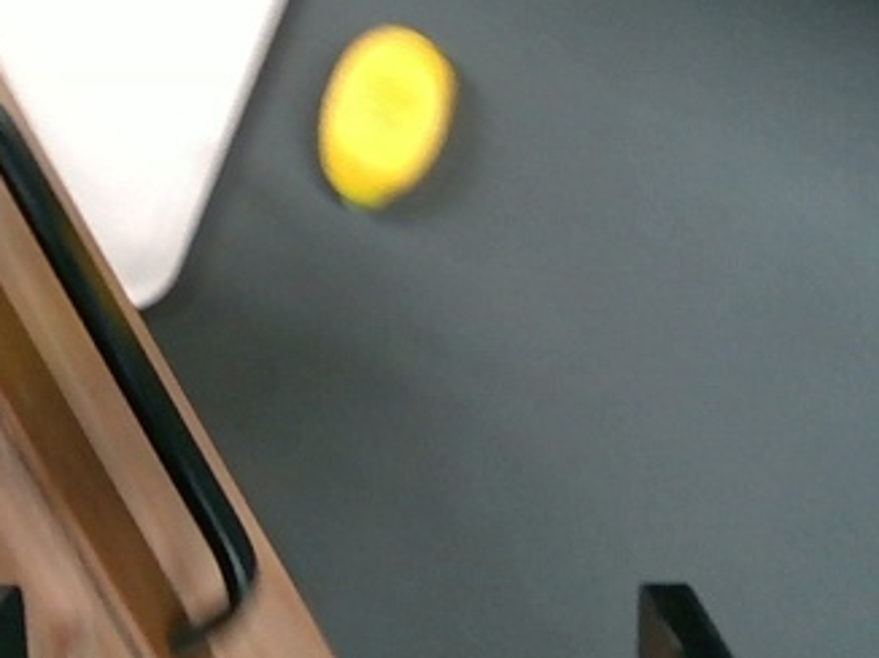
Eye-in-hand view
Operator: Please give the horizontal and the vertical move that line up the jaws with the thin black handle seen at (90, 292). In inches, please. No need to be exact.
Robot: left by 2 inches / up by 1 inch
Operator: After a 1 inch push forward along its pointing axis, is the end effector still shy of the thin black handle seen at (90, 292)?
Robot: yes
